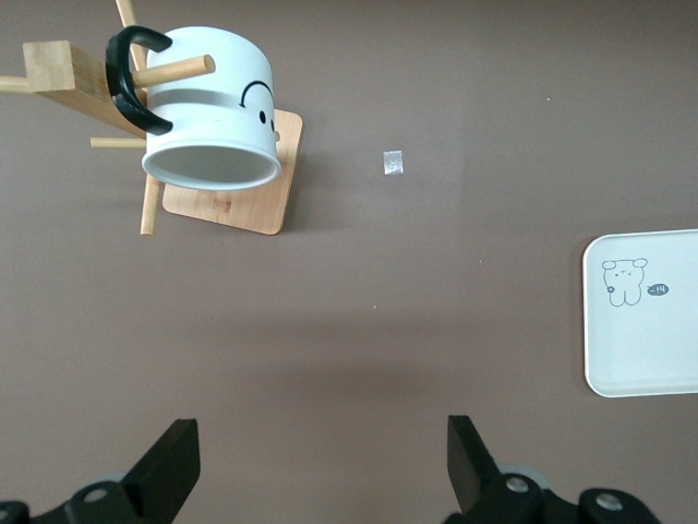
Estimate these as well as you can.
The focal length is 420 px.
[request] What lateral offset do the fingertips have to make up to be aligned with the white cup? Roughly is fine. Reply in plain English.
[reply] The lateral offset of the white cup from the gripper fingertips is 3 inches to the left.
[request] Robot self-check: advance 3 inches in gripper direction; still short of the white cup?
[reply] yep
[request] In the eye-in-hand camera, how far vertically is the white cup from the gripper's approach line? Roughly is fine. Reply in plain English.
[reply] In the gripper's frame, the white cup sits relative to its pointing line, up or down, at 6 inches up.
